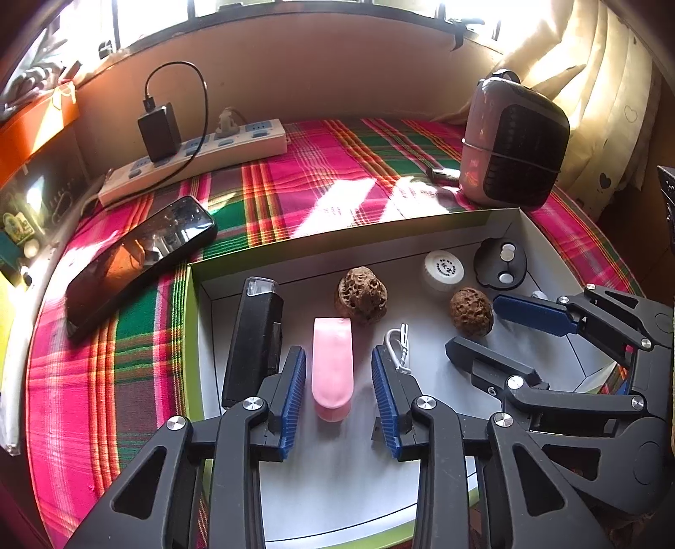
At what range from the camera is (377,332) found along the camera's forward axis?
5.55 inches

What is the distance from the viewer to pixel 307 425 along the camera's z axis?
0.11m

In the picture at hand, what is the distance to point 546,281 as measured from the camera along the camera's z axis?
154mm

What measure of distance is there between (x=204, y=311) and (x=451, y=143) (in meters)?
0.39

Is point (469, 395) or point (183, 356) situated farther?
point (469, 395)

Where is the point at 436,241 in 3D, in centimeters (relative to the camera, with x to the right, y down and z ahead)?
(6.8, -3.1, 16.8)

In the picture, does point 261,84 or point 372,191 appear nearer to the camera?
point 372,191

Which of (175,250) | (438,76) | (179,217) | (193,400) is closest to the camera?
(193,400)

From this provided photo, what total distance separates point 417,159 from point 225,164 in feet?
0.74

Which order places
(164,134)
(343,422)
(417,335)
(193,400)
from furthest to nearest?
(164,134), (417,335), (343,422), (193,400)

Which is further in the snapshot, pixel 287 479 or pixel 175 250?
pixel 175 250

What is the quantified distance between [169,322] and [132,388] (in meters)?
0.05

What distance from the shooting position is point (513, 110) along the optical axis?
13.8 cm

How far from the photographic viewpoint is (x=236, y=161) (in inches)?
10.06

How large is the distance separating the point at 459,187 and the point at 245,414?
267 millimetres

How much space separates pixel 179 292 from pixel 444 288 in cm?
17.0

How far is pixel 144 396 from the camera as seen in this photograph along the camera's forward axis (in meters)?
0.11

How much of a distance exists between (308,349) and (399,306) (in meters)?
0.06

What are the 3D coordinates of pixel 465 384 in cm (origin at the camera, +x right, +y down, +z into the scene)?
(7.0, 5.3, 12.3)

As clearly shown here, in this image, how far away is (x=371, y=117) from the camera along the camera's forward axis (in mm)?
372

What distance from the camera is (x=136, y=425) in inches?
3.95

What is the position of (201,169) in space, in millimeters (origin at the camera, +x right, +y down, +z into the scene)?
(-155, -133, 245)

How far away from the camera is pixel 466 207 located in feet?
0.72
